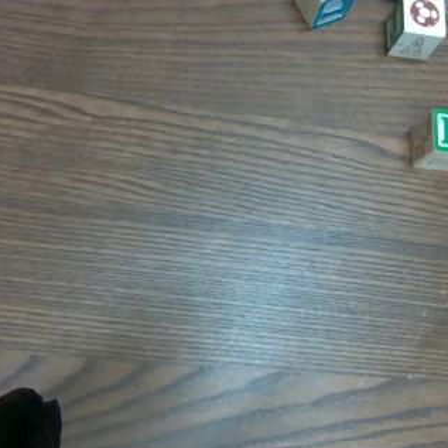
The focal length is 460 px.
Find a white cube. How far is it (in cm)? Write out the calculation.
Position in the image: (416, 21)
Opposite edges: (386, 29), (445, 29)
Span in pixels = 445 - 386 = 59 px
Real span ≈ 4.0 cm
Distance = focal length · real span / span in pixels = 460 · 4.0 / 59 = 31.2 cm
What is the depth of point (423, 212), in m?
0.314
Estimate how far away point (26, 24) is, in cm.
29.0
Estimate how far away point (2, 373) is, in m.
0.253
